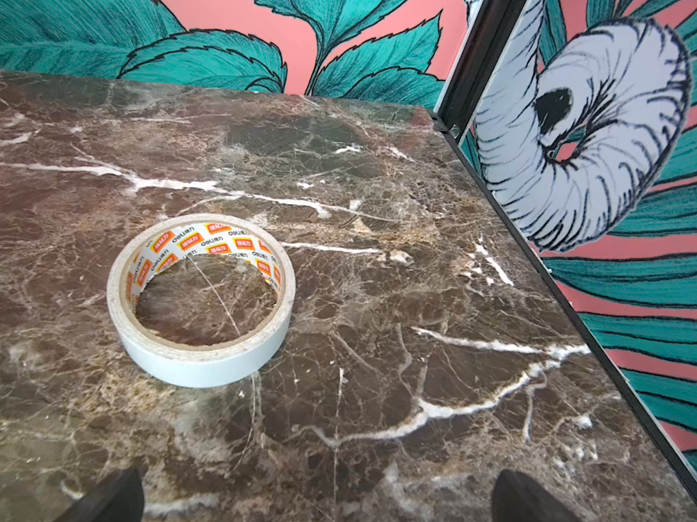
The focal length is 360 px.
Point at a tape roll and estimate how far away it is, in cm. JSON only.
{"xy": [195, 366], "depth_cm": 15.8}
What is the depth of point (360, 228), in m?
0.265
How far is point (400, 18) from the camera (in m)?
0.380
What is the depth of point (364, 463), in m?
0.166
